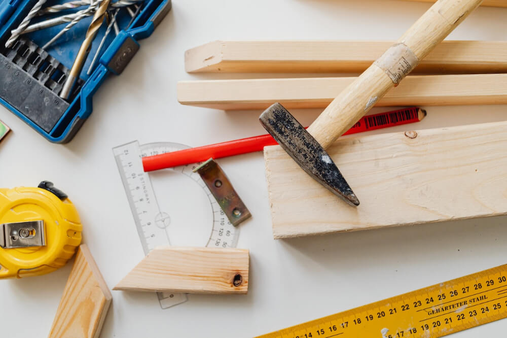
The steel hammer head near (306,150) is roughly 20 millimeters across.
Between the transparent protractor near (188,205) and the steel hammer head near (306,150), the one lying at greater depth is the transparent protractor.
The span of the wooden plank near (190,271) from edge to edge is 35 millimeters.
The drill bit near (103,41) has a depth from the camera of 395 millimeters.
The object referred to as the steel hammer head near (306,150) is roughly 90 millimeters long.
